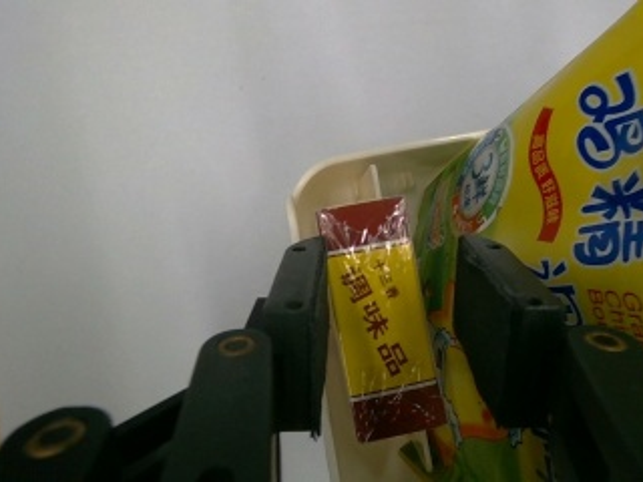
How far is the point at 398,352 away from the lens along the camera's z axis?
127mm

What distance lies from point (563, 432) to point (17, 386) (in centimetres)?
24.3

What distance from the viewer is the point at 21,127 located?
229 millimetres

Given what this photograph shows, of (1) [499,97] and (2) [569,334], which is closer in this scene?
(2) [569,334]

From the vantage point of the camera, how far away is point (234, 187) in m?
0.234

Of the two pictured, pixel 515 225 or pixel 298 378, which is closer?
pixel 298 378

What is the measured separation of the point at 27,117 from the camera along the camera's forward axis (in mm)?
229

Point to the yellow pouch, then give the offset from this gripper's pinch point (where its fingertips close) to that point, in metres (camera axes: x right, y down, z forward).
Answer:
(633,201), offset (0.050, -0.015, -0.022)

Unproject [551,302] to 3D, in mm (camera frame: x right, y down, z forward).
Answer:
(38, 10, 70)

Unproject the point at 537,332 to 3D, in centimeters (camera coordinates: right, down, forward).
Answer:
(3.6, 1.5, 6.9)

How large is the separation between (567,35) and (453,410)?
237 mm

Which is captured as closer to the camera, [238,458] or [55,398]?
[238,458]

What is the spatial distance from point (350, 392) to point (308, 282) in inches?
2.36

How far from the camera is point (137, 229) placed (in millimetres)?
229

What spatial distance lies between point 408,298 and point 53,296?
0.188 metres

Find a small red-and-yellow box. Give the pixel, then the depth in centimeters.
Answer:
(378,332), 12.4 centimeters

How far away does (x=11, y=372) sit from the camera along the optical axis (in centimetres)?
22.0

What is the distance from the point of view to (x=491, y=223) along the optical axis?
0.446 ft

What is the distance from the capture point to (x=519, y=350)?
2.79 inches
